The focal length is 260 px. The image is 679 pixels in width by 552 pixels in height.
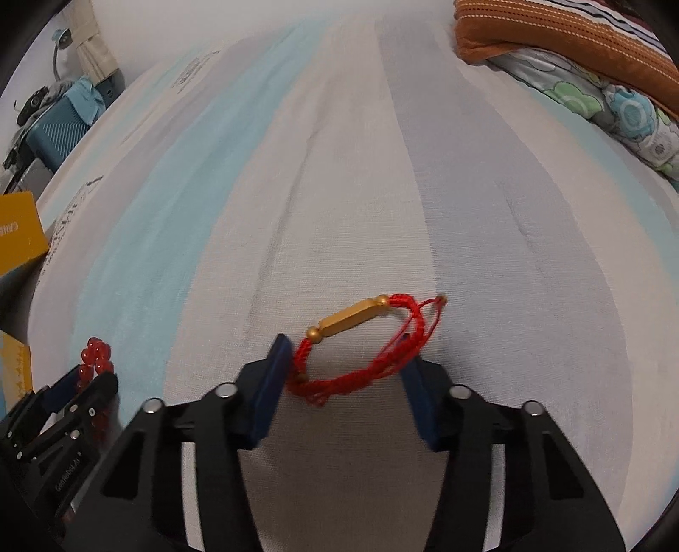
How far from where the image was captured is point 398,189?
17.5 centimetres

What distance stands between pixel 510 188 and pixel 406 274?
0.127m

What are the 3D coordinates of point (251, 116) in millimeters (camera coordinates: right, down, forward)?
(-119, -198, 265)

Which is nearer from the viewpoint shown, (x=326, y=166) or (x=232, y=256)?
(x=232, y=256)

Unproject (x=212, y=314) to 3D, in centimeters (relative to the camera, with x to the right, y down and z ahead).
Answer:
(-7.6, 2.1, 13.4)

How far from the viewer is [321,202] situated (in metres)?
0.172

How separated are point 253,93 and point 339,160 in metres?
0.263

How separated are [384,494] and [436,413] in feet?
0.191

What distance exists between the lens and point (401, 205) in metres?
0.166

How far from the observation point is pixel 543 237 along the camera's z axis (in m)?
0.146

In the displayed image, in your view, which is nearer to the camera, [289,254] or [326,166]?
[289,254]

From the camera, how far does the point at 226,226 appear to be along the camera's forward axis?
0.169m

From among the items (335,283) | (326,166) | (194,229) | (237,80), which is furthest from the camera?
(237,80)

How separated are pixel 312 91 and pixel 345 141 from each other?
157mm

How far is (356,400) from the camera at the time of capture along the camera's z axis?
4.23 inches

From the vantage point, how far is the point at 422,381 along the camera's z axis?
8.2 centimetres

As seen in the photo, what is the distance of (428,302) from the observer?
129 mm
